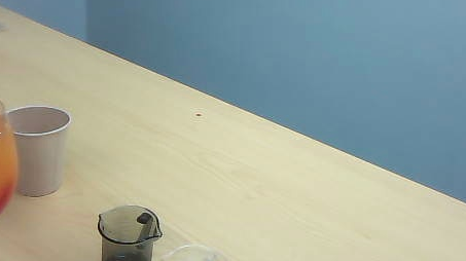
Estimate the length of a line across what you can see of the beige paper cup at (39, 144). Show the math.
Physical size ~ 11.0 cm
Opposite edges: (39, 106), (39, 195)
Size in the image = 195 - 106 = 89 px
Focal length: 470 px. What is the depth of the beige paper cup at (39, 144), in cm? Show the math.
Distance from the camera = focal length * physical size / size in the image = 470 * 11.0 / 89 = 58.1 cm
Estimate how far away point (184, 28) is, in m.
2.074
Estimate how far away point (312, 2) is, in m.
1.728
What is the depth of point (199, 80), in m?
2.134
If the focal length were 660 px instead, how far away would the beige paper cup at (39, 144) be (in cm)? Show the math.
Distance from the camera = focal length * physical size / size in the image = 660 * 11.0 / 89 = 81.6 cm
